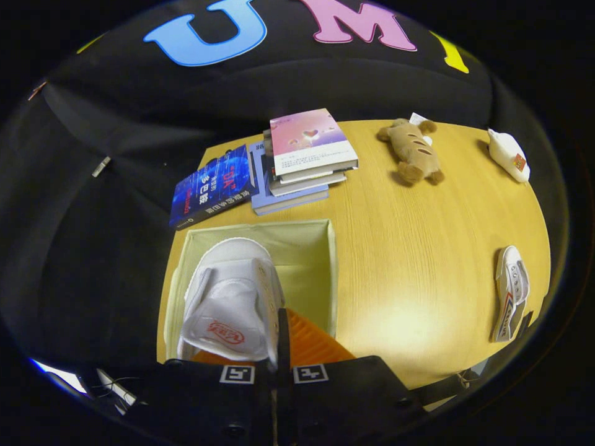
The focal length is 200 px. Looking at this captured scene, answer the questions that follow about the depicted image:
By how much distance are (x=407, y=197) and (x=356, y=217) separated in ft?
0.42

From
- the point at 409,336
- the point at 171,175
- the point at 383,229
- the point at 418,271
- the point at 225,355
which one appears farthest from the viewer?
the point at 171,175

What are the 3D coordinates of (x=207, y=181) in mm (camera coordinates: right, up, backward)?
(-230, 127, -481)

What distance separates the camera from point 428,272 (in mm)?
304

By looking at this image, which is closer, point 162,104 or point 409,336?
point 409,336

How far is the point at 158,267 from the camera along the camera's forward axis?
72.1 cm

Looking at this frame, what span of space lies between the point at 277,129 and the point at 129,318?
915 millimetres

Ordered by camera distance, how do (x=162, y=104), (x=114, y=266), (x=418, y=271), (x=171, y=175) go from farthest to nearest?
(x=171, y=175)
(x=114, y=266)
(x=162, y=104)
(x=418, y=271)

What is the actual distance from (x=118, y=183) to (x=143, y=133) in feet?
0.93

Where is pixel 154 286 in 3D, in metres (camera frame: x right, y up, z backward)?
(-0.601, -0.308, -0.665)

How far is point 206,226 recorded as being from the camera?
0.48 metres

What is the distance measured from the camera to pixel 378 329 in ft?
0.92

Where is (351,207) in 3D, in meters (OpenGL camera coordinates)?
(0.111, 0.036, -0.410)

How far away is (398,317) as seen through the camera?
28.1 centimetres

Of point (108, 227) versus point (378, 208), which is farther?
point (108, 227)

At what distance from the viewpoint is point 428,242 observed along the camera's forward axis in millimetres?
331

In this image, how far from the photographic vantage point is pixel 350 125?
54.8cm

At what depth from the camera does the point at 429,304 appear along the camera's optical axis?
0.900 feet

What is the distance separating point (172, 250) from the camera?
47.1 cm

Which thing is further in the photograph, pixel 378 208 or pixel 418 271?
pixel 378 208

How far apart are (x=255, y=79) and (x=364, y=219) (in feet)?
1.77

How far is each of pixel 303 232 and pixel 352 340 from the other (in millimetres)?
232

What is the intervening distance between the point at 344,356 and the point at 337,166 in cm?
35.4
